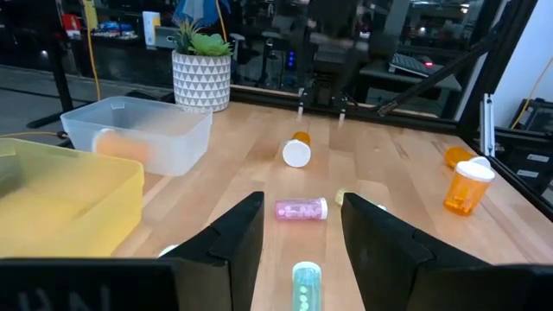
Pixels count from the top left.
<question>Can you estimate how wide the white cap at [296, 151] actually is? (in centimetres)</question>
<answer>Best guess: 4.5 centimetres.</answer>
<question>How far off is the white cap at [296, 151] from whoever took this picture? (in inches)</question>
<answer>It's about 17.8 inches away.</answer>
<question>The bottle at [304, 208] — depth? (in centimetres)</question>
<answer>It's roughly 34.2 centimetres from the lens.</answer>
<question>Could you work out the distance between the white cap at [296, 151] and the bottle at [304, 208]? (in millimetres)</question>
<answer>I get 132 millimetres.</answer>
